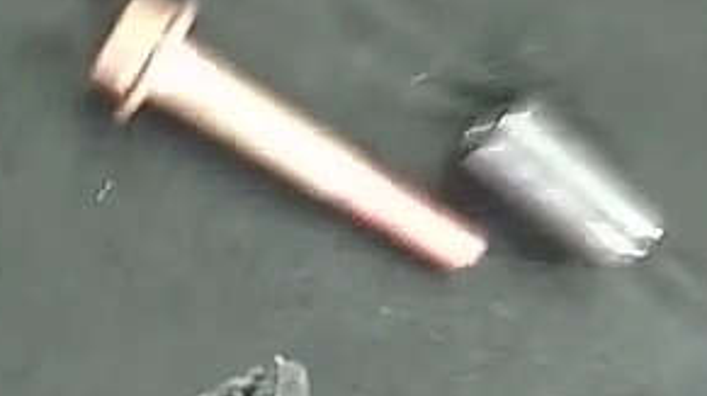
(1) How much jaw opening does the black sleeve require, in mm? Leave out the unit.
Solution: 18
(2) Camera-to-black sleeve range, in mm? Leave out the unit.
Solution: 204
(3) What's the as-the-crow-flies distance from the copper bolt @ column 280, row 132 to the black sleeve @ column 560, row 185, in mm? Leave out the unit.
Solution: 53
